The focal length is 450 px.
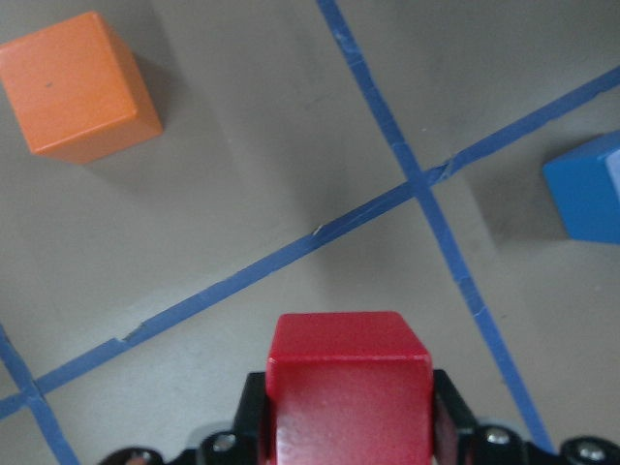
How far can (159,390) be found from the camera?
25.4 centimetres

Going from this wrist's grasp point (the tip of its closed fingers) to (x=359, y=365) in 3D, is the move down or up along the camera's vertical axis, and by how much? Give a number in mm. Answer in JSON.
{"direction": "up", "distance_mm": 18}

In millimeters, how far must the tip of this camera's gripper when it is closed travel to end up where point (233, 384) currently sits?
116

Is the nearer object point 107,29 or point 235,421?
point 235,421

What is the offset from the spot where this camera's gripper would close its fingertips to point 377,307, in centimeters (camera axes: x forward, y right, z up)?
(10.2, 2.6, 1.4)

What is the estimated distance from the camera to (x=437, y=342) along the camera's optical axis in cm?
26.6

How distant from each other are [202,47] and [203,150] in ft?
0.18

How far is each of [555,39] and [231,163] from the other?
202mm

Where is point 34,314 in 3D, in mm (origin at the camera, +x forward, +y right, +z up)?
(246, -152, -45)

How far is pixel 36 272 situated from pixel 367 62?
21.7 centimetres

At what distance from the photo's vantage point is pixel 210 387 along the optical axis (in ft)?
0.84

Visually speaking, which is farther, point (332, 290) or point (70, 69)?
point (332, 290)

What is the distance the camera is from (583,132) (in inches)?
10.48

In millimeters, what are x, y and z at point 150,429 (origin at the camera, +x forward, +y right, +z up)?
(255, -91, -112)

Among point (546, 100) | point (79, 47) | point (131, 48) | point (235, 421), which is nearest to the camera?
point (235, 421)

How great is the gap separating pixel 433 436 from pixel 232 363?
142 mm

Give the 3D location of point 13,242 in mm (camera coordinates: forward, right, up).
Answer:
(243, -162, -5)

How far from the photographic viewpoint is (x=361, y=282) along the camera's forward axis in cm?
26.0

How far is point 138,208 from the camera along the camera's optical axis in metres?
0.25

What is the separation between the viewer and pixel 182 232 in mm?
250

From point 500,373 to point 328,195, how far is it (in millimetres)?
149

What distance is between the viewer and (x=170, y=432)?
0.26m

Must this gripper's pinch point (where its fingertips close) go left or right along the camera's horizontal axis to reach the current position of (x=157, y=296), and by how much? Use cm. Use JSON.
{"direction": "left", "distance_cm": 9.8}

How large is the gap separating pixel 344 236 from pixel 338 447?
0.452 feet

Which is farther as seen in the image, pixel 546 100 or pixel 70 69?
pixel 546 100

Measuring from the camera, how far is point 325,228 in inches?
10.11

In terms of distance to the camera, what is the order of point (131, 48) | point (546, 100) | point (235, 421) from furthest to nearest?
1. point (546, 100)
2. point (131, 48)
3. point (235, 421)
